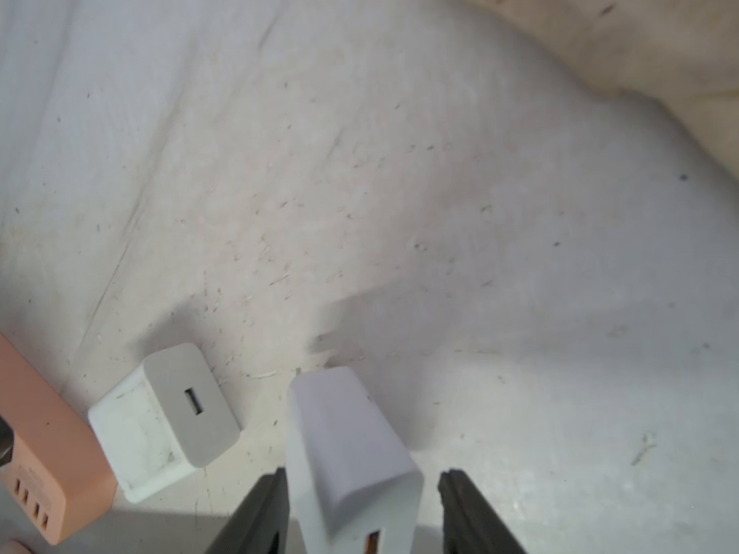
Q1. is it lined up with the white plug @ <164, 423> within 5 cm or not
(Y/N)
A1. N

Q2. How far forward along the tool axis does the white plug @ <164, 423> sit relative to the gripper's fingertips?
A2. About 5.0 cm along the axis.

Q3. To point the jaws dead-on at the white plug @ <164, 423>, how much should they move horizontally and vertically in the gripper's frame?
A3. Go 8.9 cm to the left and 2.8 cm down.

